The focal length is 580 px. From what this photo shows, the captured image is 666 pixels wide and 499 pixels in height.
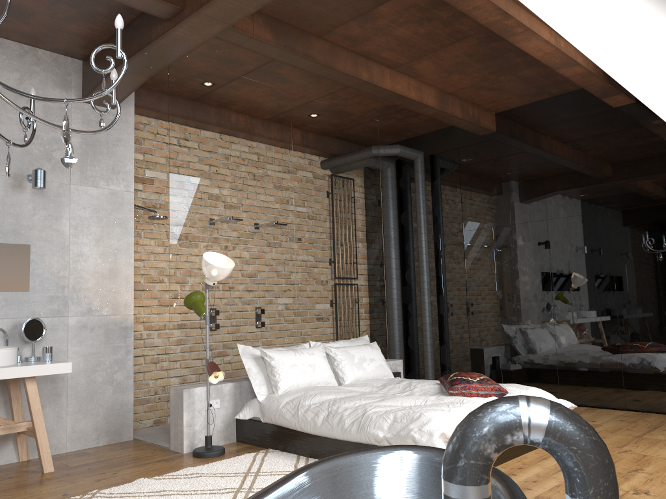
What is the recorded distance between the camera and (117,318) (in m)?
5.12

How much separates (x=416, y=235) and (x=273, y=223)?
102 inches

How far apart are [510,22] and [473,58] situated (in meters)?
1.29

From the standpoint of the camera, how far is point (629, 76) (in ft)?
3.45

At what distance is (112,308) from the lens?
5.10m

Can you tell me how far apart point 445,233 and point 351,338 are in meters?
1.97

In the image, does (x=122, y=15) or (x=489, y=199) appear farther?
(x=489, y=199)

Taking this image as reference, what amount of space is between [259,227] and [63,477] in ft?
8.69

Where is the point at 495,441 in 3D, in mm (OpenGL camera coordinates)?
(320, -379, -1137)

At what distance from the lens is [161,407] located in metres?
5.78

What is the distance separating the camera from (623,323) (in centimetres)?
578

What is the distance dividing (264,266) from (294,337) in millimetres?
787

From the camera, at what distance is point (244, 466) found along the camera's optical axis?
13.3ft

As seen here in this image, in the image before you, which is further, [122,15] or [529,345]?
[529,345]

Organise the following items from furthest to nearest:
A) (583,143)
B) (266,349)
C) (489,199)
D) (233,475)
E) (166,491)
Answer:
(489,199) → (583,143) → (266,349) → (233,475) → (166,491)

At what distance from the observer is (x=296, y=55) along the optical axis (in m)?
4.66

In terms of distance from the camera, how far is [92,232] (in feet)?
16.5

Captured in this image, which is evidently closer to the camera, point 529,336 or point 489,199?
point 529,336

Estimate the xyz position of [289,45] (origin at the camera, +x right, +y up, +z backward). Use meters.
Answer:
(-0.35, 1.62, -4.58)

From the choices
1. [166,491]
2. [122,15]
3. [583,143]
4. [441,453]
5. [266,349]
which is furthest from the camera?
[583,143]

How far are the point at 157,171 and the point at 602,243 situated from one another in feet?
15.4

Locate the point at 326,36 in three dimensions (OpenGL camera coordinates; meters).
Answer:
(-0.06, 1.78, -4.83)

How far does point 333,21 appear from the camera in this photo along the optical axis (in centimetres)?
457
